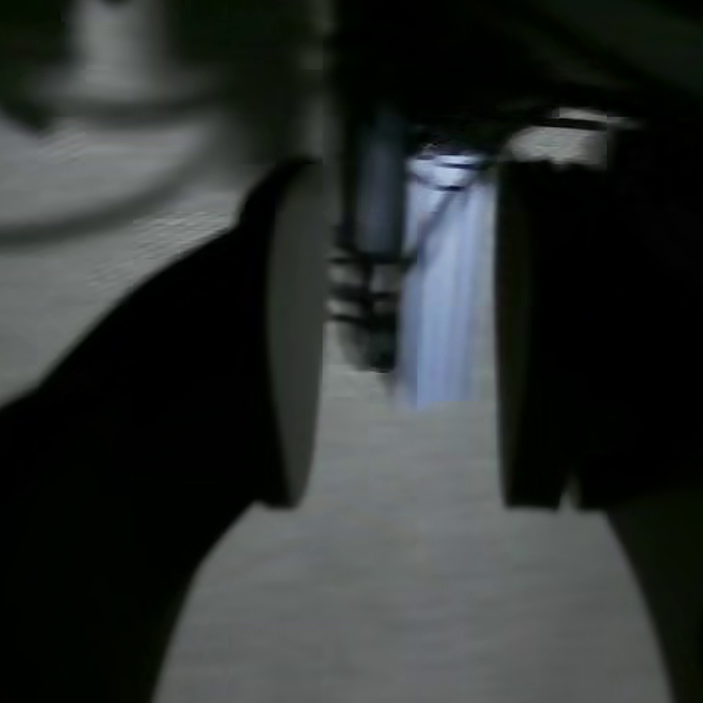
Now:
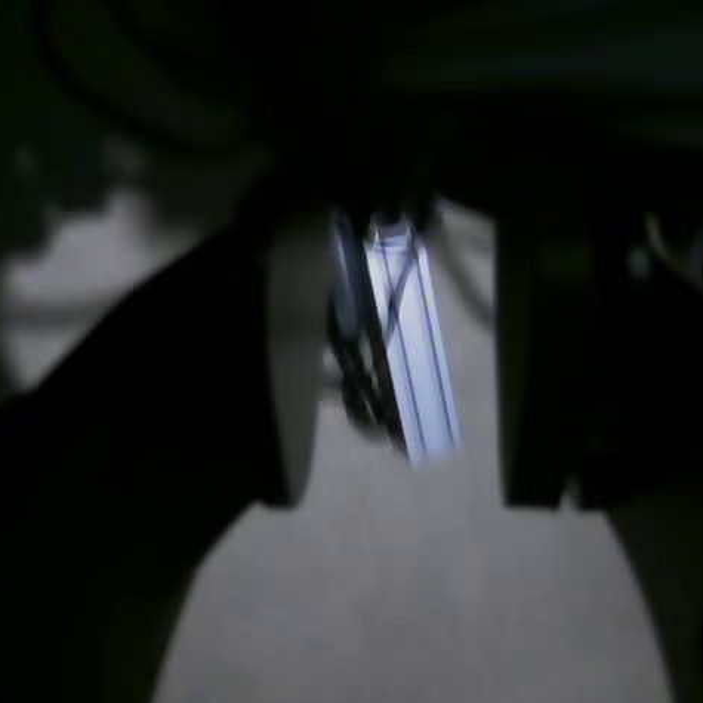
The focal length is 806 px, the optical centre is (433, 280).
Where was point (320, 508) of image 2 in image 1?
hidden
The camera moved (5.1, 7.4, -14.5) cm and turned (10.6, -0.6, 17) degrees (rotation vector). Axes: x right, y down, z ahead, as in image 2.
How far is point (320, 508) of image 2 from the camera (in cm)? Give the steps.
In image 1: hidden, so can't triangulate
Depth ~ 81.9 cm
